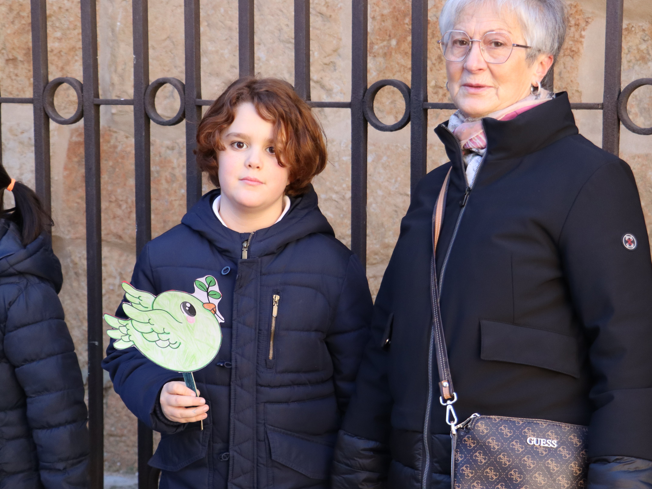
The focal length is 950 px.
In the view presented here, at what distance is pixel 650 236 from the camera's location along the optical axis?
2461 mm

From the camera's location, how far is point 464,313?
1.68 m

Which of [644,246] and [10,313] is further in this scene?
[10,313]

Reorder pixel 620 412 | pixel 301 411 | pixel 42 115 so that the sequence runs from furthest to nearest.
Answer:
pixel 42 115 > pixel 301 411 > pixel 620 412

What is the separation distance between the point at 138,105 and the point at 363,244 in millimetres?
685

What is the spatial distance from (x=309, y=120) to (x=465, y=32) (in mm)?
437

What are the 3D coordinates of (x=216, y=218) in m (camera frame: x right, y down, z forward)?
(-0.24, -0.06, 2.08)

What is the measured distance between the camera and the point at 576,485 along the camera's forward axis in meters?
1.60

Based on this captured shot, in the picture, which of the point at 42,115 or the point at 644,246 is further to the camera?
the point at 42,115

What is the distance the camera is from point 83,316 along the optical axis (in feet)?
10.2

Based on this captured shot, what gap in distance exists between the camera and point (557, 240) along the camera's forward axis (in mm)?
1649

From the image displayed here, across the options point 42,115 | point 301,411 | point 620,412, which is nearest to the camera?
point 620,412

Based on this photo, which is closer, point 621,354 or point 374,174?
point 621,354

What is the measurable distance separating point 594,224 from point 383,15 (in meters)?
1.25

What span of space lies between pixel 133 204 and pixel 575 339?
1.70 meters

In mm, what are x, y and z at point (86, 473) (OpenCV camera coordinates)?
(-582, 557, 2299)

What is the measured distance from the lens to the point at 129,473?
124 inches

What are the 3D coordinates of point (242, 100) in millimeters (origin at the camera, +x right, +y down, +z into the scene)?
(-181, -313, 2071)

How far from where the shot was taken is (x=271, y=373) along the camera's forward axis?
6.50ft

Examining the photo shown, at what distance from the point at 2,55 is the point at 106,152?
489 millimetres

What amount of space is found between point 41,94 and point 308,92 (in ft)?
2.48

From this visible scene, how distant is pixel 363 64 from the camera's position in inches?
87.2

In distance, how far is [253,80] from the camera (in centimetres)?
211
